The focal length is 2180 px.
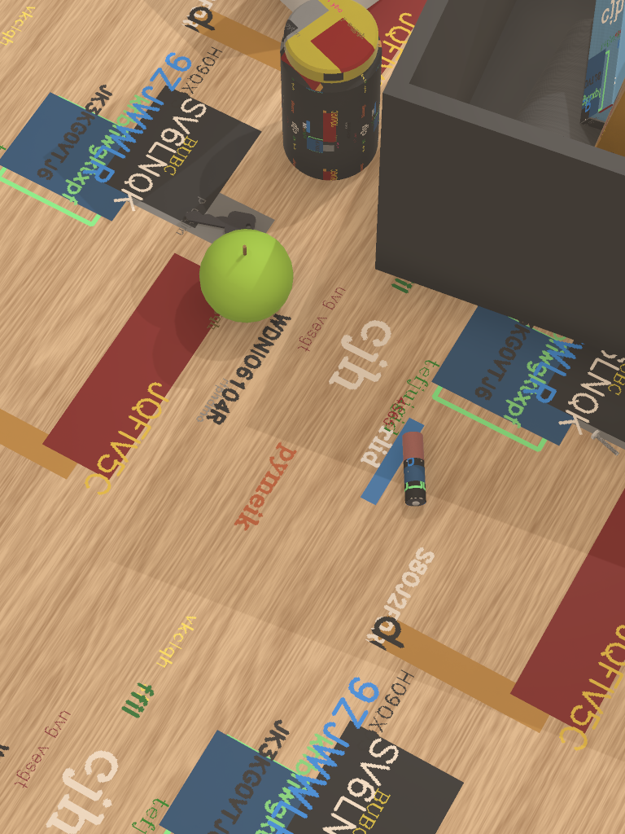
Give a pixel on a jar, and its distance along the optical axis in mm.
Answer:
(330, 88), 1486 mm

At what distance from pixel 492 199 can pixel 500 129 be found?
0.255 feet

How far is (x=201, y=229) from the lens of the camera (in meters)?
1.577

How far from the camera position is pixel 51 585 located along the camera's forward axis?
145.6 cm

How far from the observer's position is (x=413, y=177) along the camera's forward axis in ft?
4.707

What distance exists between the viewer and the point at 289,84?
1505 mm

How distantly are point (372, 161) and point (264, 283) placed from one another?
161 mm

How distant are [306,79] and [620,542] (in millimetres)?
379

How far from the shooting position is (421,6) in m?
1.662

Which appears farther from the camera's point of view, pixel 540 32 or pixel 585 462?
pixel 540 32

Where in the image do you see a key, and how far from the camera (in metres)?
(224, 222), 1.576 metres

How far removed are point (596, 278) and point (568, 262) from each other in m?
0.022

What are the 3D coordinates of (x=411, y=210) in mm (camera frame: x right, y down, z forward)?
(67, -139, 1472)

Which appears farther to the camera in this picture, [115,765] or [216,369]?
[216,369]

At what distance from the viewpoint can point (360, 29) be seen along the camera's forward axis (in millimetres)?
1485

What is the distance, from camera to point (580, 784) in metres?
1.394

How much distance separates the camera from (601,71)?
59.22 inches

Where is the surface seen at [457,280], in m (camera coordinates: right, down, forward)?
(0.102, -0.095, 1.528)
